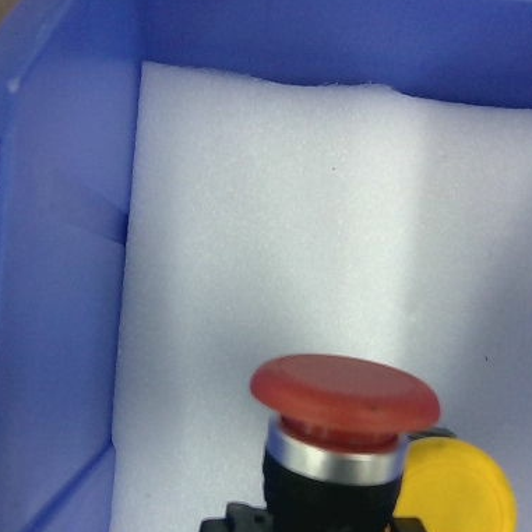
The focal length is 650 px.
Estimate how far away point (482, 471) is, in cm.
16.1
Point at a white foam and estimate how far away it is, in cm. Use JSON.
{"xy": [376, 224], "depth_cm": 23.4}
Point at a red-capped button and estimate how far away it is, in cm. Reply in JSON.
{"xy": [338, 402], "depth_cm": 13.4}
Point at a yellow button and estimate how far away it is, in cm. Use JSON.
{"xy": [457, 489], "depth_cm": 16.1}
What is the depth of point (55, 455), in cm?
16.9
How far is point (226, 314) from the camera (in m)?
0.233
